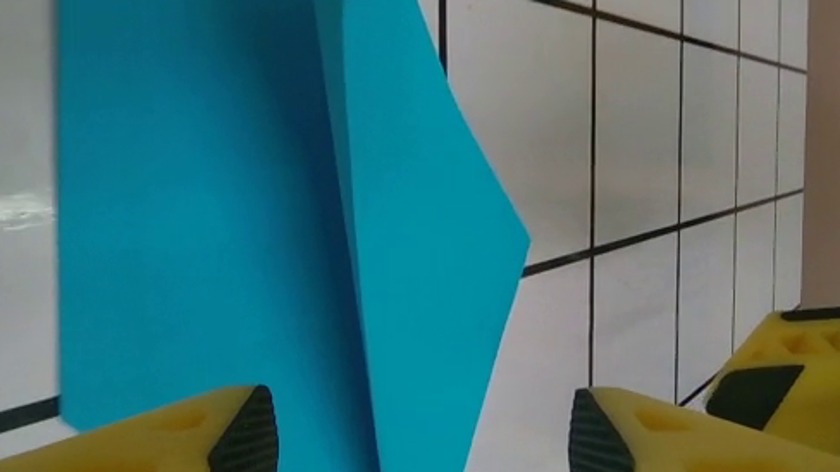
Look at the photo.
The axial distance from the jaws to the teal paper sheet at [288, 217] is 75 mm.
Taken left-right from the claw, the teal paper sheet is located 32 mm left.
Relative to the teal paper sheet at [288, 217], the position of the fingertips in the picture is lower.
